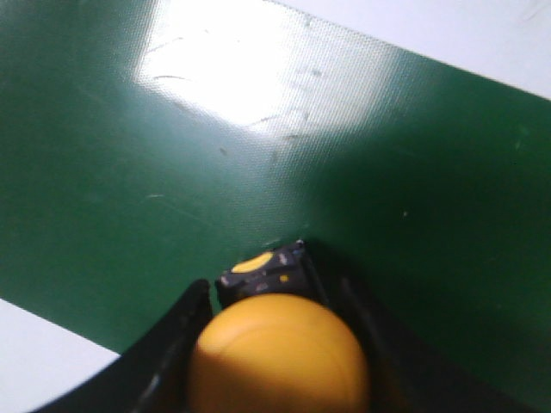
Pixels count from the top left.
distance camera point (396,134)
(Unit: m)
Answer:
Looks like 0.146m.
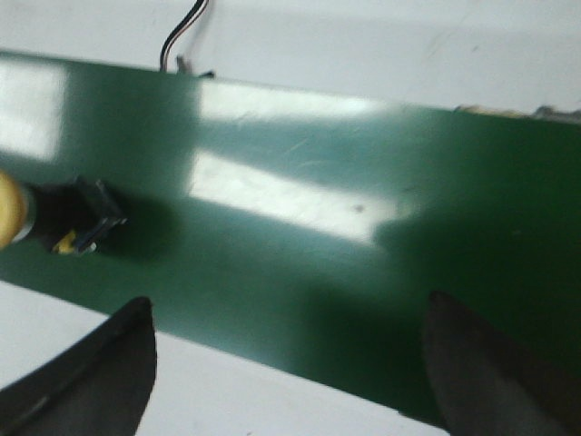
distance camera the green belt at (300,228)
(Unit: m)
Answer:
Looks like 0.227m.
